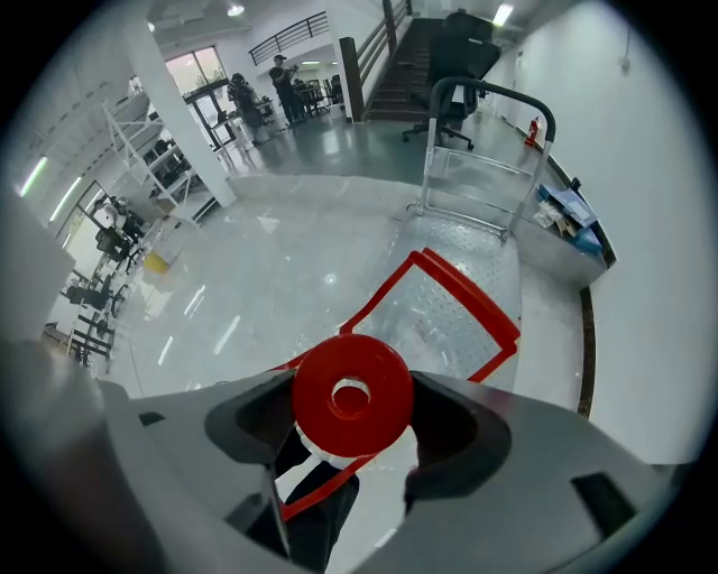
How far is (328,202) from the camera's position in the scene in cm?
122.5

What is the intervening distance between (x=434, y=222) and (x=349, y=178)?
60.9 centimetres

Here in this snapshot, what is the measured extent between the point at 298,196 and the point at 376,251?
88.8 cm

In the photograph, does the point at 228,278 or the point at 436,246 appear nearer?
the point at 436,246

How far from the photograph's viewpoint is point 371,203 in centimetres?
106.7

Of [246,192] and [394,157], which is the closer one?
[394,157]

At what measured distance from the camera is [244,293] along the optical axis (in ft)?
3.249

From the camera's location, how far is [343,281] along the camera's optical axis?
0.924 metres

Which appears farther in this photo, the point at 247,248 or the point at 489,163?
the point at 247,248

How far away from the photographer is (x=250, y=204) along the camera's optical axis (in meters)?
1.561

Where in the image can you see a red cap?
(350, 392)

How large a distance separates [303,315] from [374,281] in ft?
1.354

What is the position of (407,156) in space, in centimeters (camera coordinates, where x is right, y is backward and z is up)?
(36.7, -105.1, 98.7)

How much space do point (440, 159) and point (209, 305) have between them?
64.30 inches

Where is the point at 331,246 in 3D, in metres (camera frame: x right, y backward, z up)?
(-0.172, -1.064, 0.275)

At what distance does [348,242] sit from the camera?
3.472 ft

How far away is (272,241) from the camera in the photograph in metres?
1.183

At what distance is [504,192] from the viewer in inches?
22.47
